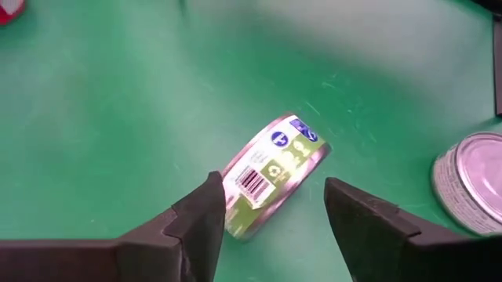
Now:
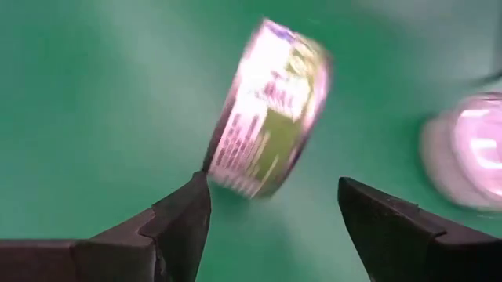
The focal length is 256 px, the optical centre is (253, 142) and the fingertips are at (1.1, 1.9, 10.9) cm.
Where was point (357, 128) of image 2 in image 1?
[374, 169]
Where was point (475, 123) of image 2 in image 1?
[475, 158]
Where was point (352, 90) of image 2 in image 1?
[367, 139]
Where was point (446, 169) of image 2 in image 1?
[455, 197]
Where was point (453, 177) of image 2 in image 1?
[462, 204]
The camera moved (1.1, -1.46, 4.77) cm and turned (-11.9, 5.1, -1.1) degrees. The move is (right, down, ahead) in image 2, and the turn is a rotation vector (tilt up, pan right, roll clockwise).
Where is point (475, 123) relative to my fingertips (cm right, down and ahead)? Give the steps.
In image 1: (475, 158)
Lens distortion: small
With the camera's turn undone = (475, 158) rotated by (11.9, -5.1, 1.1) degrees = (439, 109)
Disparity in x = 439 − 475 = -36 px
Pixels from centre = 439 − 253 = 186 px
Depth = (focal length × move right − pixels from centre × move ahead) ÷ disparity = (256 × 1.1 − 186 × 4.77) ÷ (-36) = (281.6 − 887.22) ÷ (-36) = -605.62 ÷ (-36) = 16.8 cm
Right of the camera ≈ 14.8 cm
Down from the camera ≈ -1.3 cm
From the fingertips = (right, down, depth) − fingertips = (14.8, -1.3, 16.8) − (1.1, 1.9, 10.9) = (13.7, -3.2, 5.9) cm
Between the fingers? no
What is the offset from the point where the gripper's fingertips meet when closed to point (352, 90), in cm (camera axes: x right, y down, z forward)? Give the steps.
In image 1: (367, 139)
Lens distortion: small
With the camera's turn undone = (367, 139) rotated by (11.9, -5.1, 1.1) degrees = (343, 88)
Disparity in x = 343 − 352 = -9 px, too small to triangulate
Depth ≈ 19.7 cm
Right of the camera = (x − centre x) × depth ÷ focal length = (352 − 253) × 19.7 ÷ 256 = 7.6 cm
Down from the camera = (y − centre y) × depth ÷ focal length = (90 − 142) × 19.7 ÷ 256 = -4.0 cm
From the fingertips = (right, down, depth) − fingertips = (7.6, -4.0, 19.7) − (1.1, 1.9, 10.9) = (6.5, -5.9, 8.8) cm
Between the fingers? no
